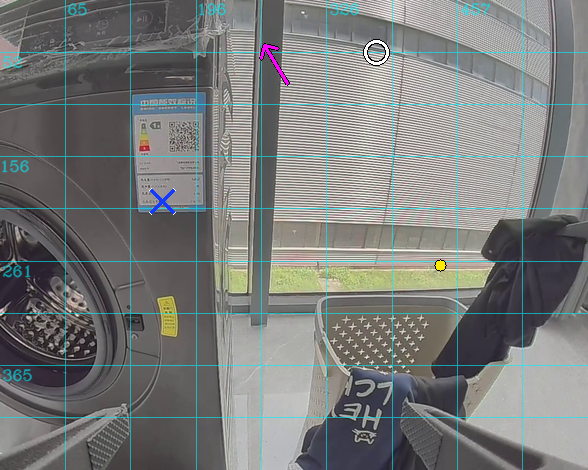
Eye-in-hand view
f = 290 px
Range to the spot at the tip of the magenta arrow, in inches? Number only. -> 30.1
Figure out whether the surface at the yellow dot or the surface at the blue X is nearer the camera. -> surface at the blue X
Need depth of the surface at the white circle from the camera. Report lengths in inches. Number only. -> 37.8
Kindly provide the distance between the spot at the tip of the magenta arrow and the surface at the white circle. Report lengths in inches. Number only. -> 17.6
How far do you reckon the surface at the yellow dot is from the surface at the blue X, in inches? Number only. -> 55.8
